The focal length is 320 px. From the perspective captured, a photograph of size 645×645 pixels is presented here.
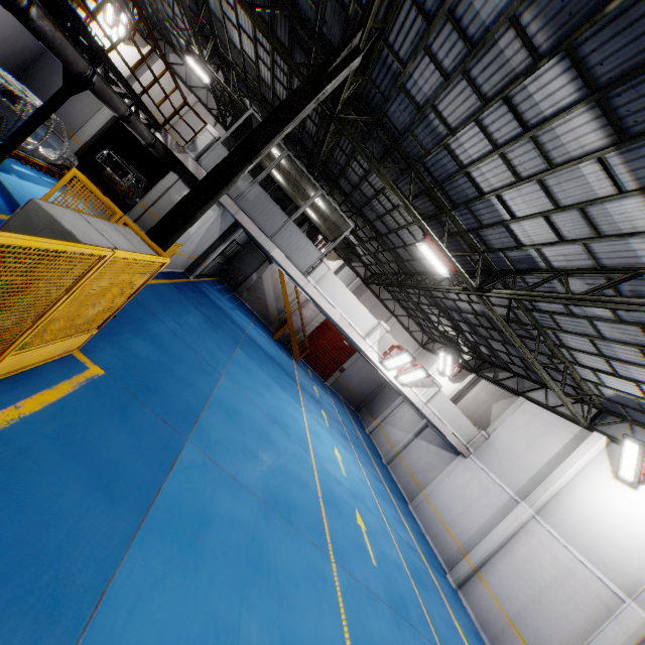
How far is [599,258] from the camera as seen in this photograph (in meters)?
7.70

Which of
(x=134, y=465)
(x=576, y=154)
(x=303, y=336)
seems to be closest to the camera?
(x=134, y=465)

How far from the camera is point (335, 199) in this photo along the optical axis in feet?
64.4

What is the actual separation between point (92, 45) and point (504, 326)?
1459 cm

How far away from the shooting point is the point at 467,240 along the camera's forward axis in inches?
444

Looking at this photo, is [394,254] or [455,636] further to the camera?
[394,254]

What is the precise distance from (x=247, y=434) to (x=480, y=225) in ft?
30.6

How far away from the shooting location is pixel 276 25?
35.4 feet

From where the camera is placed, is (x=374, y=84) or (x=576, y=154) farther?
(x=374, y=84)

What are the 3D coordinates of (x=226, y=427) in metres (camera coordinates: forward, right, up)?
(7.66, -2.29, -2.50)

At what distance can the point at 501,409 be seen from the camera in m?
17.0

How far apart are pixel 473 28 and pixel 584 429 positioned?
14.4 metres

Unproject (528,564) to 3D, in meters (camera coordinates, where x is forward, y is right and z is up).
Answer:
(11.05, 7.06, -8.30)

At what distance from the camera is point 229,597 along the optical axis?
4.23 meters

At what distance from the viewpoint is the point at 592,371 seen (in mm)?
11578

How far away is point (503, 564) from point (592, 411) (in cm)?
710

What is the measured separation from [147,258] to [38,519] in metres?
3.21

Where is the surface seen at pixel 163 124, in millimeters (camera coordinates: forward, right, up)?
(12148, -5979, 7460)

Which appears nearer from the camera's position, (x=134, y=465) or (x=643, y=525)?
(x=134, y=465)

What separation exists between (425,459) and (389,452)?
3163 millimetres

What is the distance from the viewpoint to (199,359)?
9.55m

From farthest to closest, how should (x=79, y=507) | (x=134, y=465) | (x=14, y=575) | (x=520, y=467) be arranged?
(x=520, y=467) → (x=134, y=465) → (x=79, y=507) → (x=14, y=575)

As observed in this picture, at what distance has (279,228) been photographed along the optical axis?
13305mm
